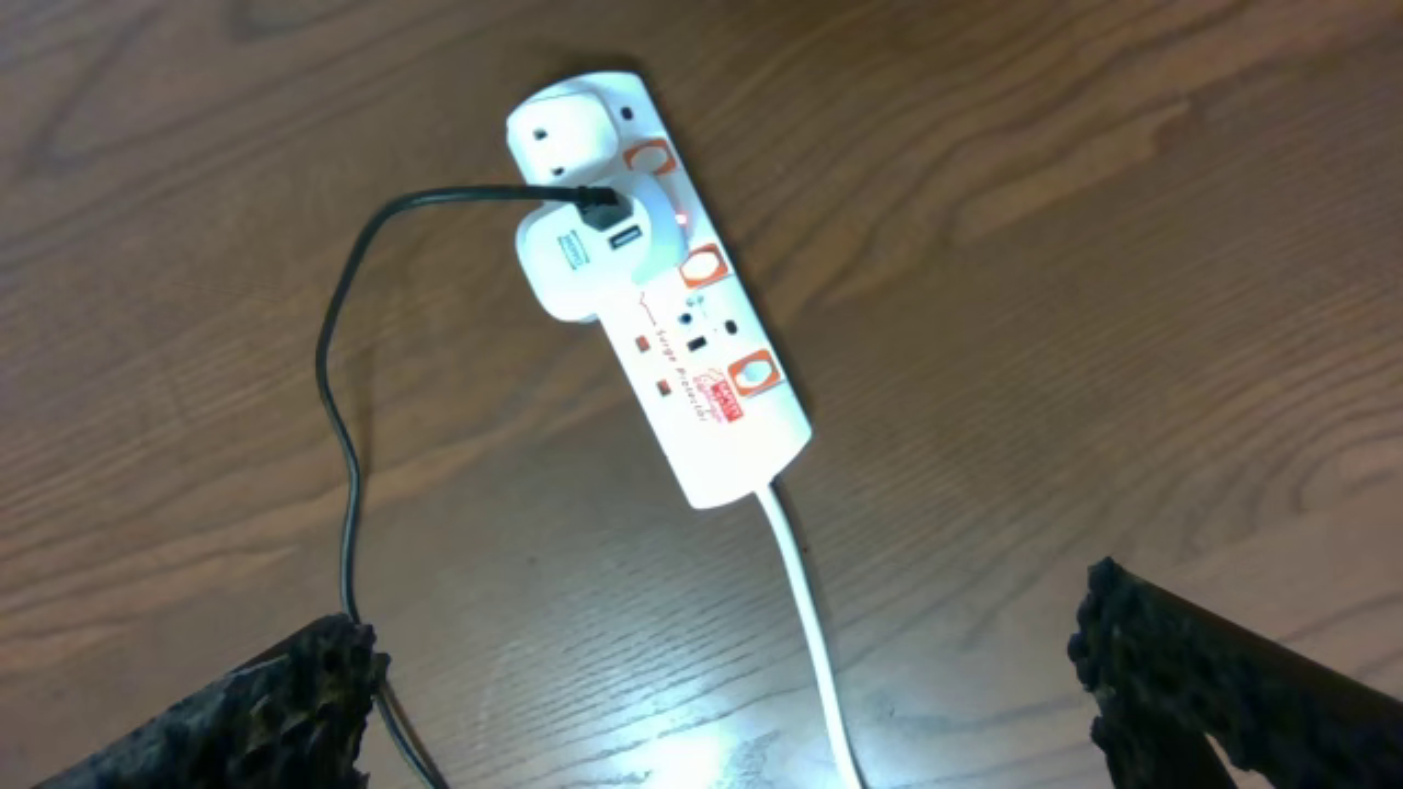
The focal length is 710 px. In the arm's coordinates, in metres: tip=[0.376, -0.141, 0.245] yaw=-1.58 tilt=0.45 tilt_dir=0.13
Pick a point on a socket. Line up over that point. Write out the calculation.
Socket: pixel (669, 329)
Going straight down, the gripper lands at: (733, 476)
Offset right in the picture: about -0.029 m
Offset up in the picture: about 0.066 m
Picture right, in the arm's axes = (cos(yaw), sin(yaw)) = (cos(-1.58), sin(-1.58)) = (-0.009, -1.000)
Picture up, in the arm's axes = (-sin(yaw), cos(yaw)) = (1.000, -0.009)
Move = offset right * picture right + offset up * picture up = -0.029 * (-0.009, -1.000) + 0.066 * (1.000, -0.009) = (0.066, 0.028) m
Target = tip + move = (0.376, -0.141) + (0.066, 0.028) = (0.442, -0.113) m
Distance to move = sqrt(0.066^2 + 0.028^2) = 0.072 m
Lined up before moving (within 0.02 m)? 0.072 >= 0.02, so no
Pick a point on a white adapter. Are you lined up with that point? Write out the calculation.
White adapter: pixel (566, 268)
Going straight down, the gripper lands at: (733, 476)
Offset right in the picture: about -0.068 m
Offset up in the picture: about 0.088 m
Picture right, in the arm's axes = (cos(yaw), sin(yaw)) = (cos(-1.58), sin(-1.58)) = (-0.009, -1.000)
Picture up, in the arm's axes = (-sin(yaw), cos(yaw)) = (1.000, -0.009)
Move = offset right * picture right + offset up * picture up = -0.068 * (-0.009, -1.000) + 0.088 * (1.000, -0.009) = (0.089, 0.067) m
Target = tip + move = (0.376, -0.141) + (0.089, 0.067) = (0.465, -0.074) m
Distance to move = sqrt(0.089^2 + 0.067^2) = 0.111 m
Lined up (within 0.02 m)? 0.111 >= 0.02, so no
